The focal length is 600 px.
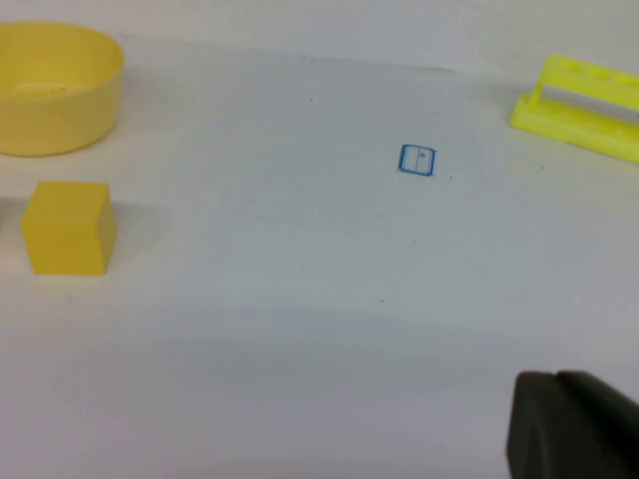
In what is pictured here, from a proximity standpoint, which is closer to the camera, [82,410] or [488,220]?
[82,410]

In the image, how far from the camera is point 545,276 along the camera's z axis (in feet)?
1.205

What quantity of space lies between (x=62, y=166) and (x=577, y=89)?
1.253 feet

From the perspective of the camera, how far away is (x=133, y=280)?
1.087 ft

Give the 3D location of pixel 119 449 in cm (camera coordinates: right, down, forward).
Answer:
(-8.2, 8.7, 25.9)

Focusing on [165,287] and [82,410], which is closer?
[82,410]

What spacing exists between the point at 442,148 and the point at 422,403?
23.7cm

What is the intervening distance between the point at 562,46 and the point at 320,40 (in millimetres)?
221

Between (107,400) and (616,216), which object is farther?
(616,216)

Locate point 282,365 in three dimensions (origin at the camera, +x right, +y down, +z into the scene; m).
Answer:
(-0.014, 0.060, 0.300)

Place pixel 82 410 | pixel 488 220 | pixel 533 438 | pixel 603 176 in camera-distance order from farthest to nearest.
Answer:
pixel 603 176 > pixel 488 220 > pixel 82 410 > pixel 533 438

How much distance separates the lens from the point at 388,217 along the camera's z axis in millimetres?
397

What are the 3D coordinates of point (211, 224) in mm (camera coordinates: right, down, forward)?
(-62, -14, 374)

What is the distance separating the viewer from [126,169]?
1.332 ft

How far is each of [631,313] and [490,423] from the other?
0.126 meters

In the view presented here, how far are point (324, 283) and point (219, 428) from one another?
107mm

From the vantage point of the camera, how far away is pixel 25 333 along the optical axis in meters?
0.297

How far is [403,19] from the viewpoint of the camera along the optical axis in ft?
1.785

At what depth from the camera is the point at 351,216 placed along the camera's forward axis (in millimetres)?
394

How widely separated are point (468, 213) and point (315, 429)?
0.199m

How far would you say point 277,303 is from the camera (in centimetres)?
33.0

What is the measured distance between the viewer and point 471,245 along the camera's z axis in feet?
1.256

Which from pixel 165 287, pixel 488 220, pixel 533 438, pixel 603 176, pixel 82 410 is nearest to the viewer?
pixel 533 438
